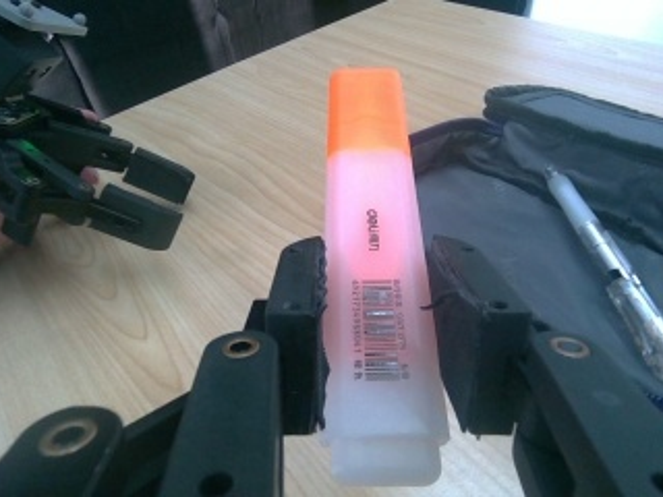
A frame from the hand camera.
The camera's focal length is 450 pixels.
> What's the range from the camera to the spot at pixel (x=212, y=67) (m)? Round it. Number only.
1.21
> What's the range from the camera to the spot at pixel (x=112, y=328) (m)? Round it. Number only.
0.24
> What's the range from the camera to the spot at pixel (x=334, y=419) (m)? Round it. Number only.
0.08
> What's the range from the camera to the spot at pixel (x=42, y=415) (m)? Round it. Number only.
0.21
